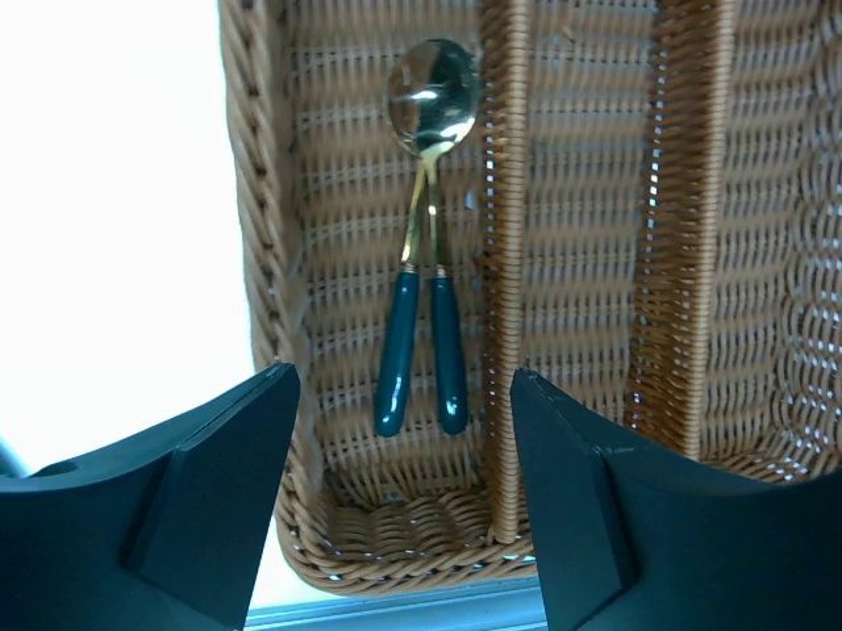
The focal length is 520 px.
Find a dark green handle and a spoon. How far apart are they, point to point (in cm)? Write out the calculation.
Dark green handle: at (396, 364), depth: about 25.0 cm
Spoon: at (434, 82), depth: about 21.3 cm
Offset across the image: about 12.1 cm
Depth offset = 25.0 - 21.3 = 3.7 cm
Distance = sqrt(offset across the image^2 + depth offset^2) = sqrt(12.1^2 + 3.7^2) = 12.7 cm
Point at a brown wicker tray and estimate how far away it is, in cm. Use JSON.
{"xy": [659, 279], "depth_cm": 25.3}
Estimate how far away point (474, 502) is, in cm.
27.2
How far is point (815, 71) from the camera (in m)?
0.26
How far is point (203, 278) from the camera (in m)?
0.24
